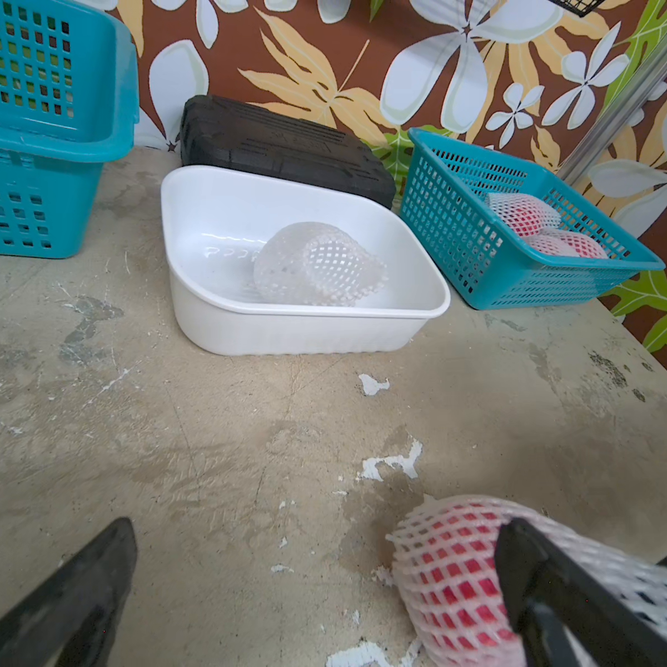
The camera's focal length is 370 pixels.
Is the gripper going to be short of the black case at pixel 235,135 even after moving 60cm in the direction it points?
nope
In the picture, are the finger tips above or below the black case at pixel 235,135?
below
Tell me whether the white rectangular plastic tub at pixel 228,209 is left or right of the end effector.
left
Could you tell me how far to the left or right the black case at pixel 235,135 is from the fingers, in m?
0.085 left
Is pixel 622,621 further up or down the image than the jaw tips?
down
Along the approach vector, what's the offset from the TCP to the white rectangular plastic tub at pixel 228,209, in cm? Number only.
29.8
